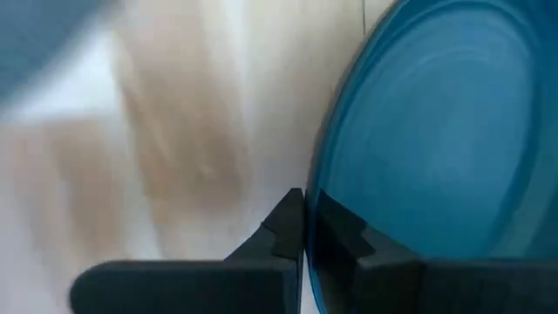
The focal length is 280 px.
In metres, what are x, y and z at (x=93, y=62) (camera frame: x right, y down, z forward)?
(-0.065, -0.034, 0.100)

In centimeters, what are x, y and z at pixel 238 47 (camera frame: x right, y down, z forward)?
(-1.5, -4.6, 11.7)

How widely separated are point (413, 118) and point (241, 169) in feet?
0.269

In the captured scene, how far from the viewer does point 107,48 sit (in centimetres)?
10.1

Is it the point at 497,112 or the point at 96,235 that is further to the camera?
the point at 497,112

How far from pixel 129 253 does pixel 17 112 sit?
0.063 m

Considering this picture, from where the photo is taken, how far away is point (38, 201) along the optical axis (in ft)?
0.327

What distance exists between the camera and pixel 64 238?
10.4 centimetres

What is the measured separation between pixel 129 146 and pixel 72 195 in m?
0.027

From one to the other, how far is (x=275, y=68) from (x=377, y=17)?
5.9cm

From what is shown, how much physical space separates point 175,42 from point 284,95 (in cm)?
4.9

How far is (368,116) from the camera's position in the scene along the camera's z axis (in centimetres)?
12.1

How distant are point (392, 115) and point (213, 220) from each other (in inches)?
3.58

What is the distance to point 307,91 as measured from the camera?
0.427 feet

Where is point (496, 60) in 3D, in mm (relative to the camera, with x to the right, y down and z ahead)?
(111, -49, 141)

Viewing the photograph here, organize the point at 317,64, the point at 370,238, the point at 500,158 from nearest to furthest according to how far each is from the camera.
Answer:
the point at 370,238, the point at 317,64, the point at 500,158

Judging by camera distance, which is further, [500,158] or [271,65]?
[500,158]

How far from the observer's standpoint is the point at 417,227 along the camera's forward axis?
14.1 centimetres

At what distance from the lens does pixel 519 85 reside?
0.489 feet

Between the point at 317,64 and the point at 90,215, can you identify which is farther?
the point at 317,64

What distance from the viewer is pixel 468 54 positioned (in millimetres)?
134

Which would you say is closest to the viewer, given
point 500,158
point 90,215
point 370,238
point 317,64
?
point 370,238

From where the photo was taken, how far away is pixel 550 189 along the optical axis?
0.525 ft
